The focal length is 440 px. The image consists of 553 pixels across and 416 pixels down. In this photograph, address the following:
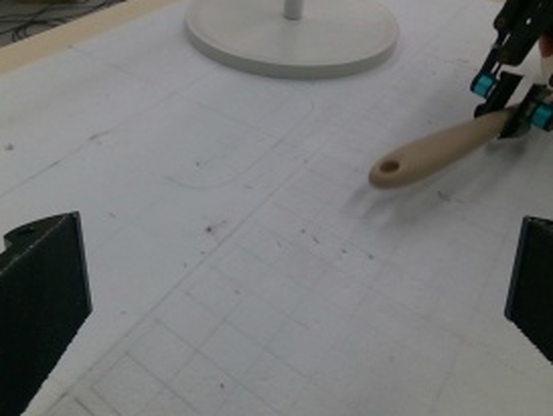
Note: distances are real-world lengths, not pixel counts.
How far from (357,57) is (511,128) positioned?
0.462ft

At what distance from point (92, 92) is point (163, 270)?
19.3 centimetres

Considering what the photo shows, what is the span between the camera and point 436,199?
0.907 ft

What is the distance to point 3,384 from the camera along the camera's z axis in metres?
0.063

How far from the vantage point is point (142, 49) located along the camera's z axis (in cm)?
39.9

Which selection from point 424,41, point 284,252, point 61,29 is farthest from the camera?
point 424,41

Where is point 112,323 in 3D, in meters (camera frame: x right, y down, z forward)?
(-0.073, 0.052, 0.192)

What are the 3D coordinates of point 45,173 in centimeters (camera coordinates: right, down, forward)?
(-14.2, -2.1, 26.1)

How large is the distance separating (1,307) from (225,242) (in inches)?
6.79

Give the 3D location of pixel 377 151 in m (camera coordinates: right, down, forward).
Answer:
(0.070, -0.040, 0.310)

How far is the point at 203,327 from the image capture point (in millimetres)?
195

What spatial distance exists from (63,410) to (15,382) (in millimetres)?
116

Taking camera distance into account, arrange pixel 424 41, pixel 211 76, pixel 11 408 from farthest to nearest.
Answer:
1. pixel 424 41
2. pixel 211 76
3. pixel 11 408

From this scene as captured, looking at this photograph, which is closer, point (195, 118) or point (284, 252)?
point (284, 252)

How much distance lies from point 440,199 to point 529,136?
121 millimetres

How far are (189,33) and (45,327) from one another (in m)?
0.383

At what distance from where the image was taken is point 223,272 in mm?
219

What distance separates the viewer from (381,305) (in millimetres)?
214

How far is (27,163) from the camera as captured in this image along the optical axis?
0.267m

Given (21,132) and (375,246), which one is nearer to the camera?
(375,246)

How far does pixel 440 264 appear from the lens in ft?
0.778

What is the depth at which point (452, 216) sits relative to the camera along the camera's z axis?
26.7 centimetres

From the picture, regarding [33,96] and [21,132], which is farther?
[33,96]
